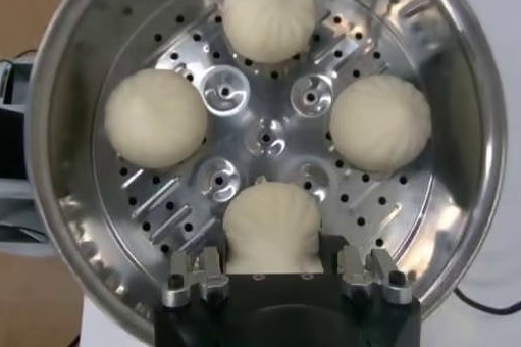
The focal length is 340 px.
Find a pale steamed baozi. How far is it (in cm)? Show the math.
Pixel: (269, 9)
Edge pixels: (223, 17), (314, 17)
Span in pixels = 314 - 223 = 91 px
Real span ~ 6.9 cm
Distance = focal length * real span / span in pixels = 340 * 6.9 / 91 = 25.8 cm
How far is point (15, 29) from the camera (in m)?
1.194
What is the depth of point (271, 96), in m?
0.276
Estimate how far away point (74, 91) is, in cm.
24.2
